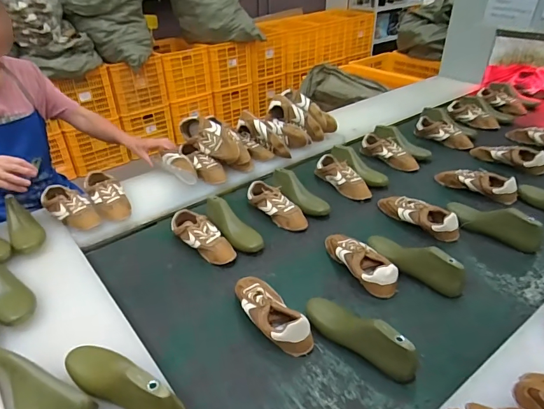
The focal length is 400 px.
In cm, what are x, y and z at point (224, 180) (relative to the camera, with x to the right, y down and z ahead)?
(-15.5, -7.5, 128.3)

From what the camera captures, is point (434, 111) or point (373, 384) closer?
point (373, 384)

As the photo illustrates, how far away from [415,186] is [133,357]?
1.034 meters

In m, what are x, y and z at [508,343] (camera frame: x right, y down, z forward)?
(0.440, 0.260, 0.748)

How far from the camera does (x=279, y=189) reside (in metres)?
1.185

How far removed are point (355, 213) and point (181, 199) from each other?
1.722 ft

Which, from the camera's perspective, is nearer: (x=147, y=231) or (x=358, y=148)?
(x=147, y=231)

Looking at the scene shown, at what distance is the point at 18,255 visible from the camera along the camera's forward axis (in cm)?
96.0

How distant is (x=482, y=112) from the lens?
1702 mm

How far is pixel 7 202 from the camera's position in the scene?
3.412 ft

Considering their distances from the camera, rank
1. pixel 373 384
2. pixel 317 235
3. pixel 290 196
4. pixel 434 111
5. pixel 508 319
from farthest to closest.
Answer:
pixel 434 111 → pixel 290 196 → pixel 317 235 → pixel 508 319 → pixel 373 384

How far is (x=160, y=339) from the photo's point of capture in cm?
79.6

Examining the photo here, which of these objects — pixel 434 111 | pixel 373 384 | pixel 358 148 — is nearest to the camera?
pixel 373 384

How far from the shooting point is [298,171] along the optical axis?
145.8 cm

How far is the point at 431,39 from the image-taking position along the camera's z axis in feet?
8.501

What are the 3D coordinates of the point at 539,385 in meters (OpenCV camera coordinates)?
(0.384, 0.260, 0.575)

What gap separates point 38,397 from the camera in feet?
1.924

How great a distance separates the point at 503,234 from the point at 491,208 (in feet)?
0.612

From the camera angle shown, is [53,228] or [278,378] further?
[53,228]

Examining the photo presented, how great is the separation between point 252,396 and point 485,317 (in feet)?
1.616

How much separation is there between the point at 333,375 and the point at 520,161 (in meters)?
1.063

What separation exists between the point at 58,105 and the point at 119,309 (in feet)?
2.916

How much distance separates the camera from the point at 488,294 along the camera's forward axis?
89.4 centimetres
